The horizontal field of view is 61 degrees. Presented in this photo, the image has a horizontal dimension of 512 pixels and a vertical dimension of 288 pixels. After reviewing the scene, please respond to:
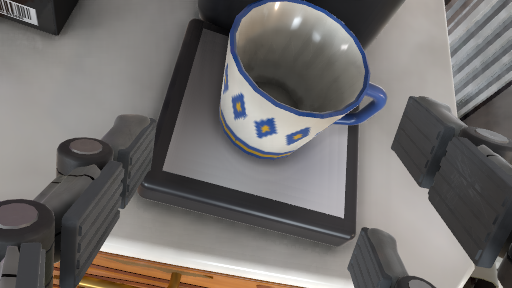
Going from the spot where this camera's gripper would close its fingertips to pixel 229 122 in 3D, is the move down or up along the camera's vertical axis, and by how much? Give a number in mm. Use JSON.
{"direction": "up", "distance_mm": 26}

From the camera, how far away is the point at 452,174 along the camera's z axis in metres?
0.112

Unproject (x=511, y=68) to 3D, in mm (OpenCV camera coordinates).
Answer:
(404, -119, 693)

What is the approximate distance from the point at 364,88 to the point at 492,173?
0.111 m

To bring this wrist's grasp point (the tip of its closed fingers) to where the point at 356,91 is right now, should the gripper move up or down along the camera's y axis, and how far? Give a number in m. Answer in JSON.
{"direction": "up", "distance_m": 0.040}

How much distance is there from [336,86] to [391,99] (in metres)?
0.110

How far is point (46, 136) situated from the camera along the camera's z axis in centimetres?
23.4

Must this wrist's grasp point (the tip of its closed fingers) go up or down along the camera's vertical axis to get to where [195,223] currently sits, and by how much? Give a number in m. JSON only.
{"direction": "down", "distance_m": 0.028}

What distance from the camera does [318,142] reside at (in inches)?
10.10

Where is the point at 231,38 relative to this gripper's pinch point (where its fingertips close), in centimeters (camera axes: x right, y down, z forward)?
(-1.4, -6.1, 4.7)

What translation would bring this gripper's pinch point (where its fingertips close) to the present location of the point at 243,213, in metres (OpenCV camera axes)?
(-0.010, 0.021, 0.081)

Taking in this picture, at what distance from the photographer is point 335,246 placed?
25.0 centimetres

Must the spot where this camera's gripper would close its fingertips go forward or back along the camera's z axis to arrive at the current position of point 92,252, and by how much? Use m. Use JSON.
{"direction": "back", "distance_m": 0.037}

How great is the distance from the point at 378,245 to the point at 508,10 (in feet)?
1.885

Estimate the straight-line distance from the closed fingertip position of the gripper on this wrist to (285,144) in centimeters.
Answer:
7.5

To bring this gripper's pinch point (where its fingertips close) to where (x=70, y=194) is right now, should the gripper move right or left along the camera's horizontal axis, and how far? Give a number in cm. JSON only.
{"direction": "left", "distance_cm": 4.7}

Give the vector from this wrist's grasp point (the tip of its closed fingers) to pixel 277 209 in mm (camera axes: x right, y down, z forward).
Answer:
(8, 20, 83)

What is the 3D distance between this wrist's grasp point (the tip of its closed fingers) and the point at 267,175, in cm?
9.0

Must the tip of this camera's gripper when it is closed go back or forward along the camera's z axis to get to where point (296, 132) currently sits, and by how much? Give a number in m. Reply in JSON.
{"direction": "forward", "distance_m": 0.057}

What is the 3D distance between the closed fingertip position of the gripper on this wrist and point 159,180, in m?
0.088
